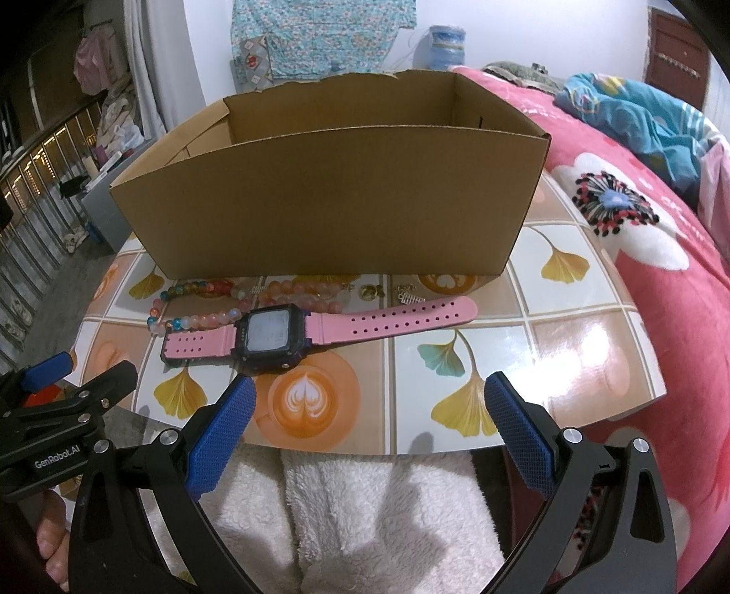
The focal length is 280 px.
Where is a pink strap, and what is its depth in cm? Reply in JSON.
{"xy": [325, 328], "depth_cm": 17.5}
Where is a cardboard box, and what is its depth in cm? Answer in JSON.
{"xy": [414, 170], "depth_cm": 13.2}
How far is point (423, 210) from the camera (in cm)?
15.5
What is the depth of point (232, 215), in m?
0.16
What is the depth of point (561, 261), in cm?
19.9
